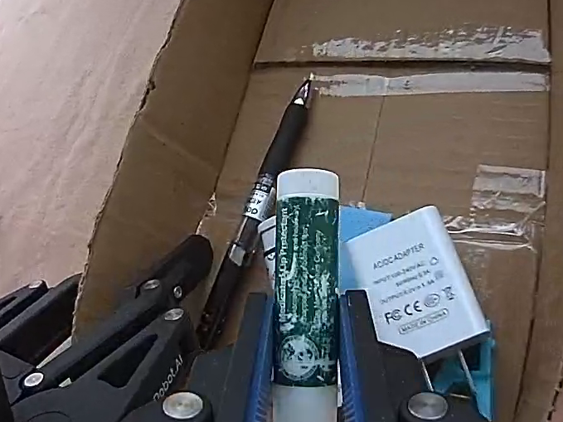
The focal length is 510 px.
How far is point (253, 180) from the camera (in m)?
0.25
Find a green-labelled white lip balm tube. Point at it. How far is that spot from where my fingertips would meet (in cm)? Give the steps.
Where the fingertips would meet: pixel (308, 315), depth: about 12.9 cm
Green-labelled white lip balm tube: pixel (303, 305), depth: about 11.4 cm
Ahead = object depth - fingertip depth = 11.4 - 12.9 = -1.5 cm
Right of the fingertips: about -0.1 cm
Down from the fingertips: about -0.7 cm
Total distance = sqrt(ahead^2 + right^2 + down^2) = sqrt((-1.5)^2 + (-0.1)^2 + (-0.7)^2) = 1.7 cm
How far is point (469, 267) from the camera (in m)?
0.19
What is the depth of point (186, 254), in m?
0.21
